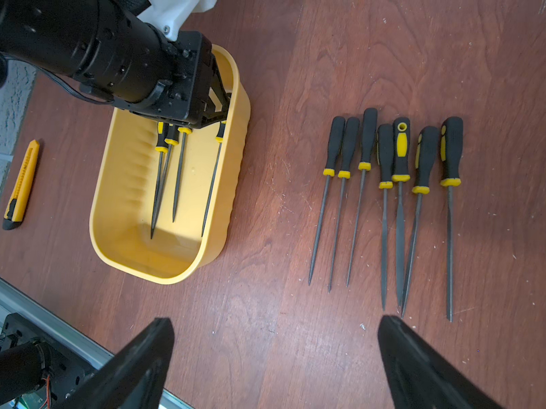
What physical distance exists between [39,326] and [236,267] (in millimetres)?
354

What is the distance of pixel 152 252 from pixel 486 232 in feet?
1.218

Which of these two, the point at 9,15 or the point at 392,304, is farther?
the point at 392,304

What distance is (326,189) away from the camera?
25.2cm

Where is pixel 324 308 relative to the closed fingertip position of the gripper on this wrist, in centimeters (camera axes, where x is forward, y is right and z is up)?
(14.9, 5.3, -5.3)

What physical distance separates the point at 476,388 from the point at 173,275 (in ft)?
0.770

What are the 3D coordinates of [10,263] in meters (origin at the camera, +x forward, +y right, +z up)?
(0.413, -0.461, -0.097)

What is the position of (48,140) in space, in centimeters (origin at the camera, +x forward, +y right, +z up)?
(42.4, -40.7, 10.9)

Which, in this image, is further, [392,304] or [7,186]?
[7,186]

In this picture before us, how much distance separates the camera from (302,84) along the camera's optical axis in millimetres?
277

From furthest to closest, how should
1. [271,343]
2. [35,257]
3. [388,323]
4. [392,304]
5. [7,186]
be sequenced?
1. [7,186]
2. [35,257]
3. [271,343]
4. [392,304]
5. [388,323]

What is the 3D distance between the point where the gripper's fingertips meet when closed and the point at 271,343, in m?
0.189

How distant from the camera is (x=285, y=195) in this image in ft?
0.882

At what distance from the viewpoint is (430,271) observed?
0.220 metres

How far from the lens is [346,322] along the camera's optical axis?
0.779 ft

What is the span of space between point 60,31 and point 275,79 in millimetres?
207

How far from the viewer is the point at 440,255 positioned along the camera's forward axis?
219mm

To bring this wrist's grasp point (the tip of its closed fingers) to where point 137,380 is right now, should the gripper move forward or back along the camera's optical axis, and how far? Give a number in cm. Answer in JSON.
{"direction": "back", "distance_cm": 2.2}

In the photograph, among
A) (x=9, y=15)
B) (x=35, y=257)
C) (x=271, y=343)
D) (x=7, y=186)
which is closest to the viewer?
(x=9, y=15)

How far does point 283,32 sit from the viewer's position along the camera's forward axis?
291mm

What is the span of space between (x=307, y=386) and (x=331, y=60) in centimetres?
34.1

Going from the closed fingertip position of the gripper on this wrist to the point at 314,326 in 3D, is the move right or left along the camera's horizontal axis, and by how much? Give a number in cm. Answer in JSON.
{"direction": "right", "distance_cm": 4.1}

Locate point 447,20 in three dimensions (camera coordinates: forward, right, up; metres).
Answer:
(0.237, 0.185, 0.182)

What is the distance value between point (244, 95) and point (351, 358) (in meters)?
0.283

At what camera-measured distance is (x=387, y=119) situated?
0.802 feet

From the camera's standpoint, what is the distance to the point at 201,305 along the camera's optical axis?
0.290 m
